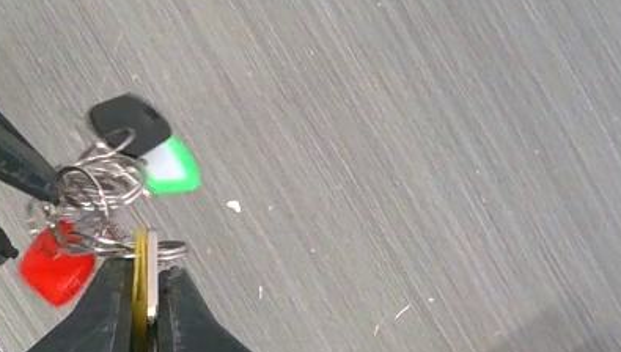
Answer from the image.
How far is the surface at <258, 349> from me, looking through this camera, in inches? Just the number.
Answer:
19
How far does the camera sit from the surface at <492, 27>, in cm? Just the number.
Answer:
60
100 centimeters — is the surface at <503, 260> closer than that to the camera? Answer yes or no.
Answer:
yes
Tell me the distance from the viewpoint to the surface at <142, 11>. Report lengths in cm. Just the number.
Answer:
48
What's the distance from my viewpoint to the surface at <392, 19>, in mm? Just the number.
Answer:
559
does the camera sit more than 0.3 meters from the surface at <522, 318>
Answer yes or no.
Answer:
yes
